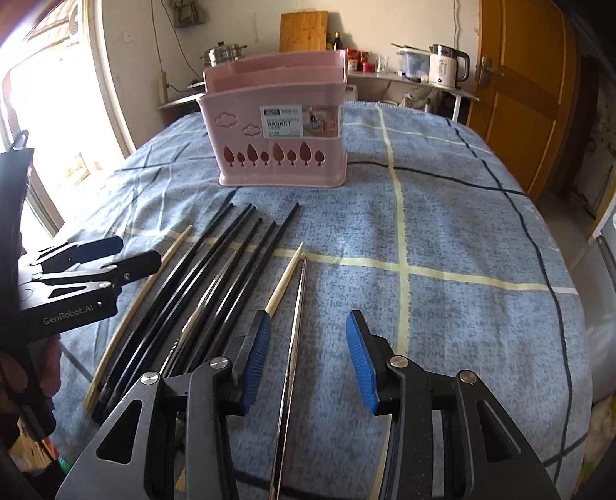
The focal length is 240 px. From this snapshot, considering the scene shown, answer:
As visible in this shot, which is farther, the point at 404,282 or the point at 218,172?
the point at 218,172

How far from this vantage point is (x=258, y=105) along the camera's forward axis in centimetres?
18.1

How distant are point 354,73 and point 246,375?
1367 mm

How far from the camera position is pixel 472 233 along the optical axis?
0.592ft

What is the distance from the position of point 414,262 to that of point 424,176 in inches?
5.57

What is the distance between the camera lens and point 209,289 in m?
0.163

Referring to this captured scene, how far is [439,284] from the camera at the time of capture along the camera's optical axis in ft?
0.500

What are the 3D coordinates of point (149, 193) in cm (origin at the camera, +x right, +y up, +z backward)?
(-21.5, 8.9, -26.5)

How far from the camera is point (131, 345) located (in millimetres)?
134

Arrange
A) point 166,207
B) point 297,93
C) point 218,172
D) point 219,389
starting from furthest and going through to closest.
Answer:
point 218,172
point 166,207
point 297,93
point 219,389

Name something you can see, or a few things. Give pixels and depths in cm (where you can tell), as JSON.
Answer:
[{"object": "wooden chopstick", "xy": [144, 294], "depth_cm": 16.3}, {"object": "metal chopstick", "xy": [292, 346], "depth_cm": 13.5}, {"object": "wooden door", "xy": [527, 85]}, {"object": "kettle", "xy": [446, 65]}, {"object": "cloth-covered table", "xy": [462, 231], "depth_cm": 18.2}, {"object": "pink plastic basket", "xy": [277, 154], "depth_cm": 22.3}]

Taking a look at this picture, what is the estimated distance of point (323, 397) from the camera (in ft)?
0.374

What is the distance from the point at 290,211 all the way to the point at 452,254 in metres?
0.146

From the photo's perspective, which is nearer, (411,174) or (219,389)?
(219,389)

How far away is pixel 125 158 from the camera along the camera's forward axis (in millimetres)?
1069

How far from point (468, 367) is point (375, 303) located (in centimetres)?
7.8

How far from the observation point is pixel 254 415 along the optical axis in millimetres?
109

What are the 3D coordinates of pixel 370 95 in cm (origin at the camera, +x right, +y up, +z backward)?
(42.3, 107.1, -124.9)
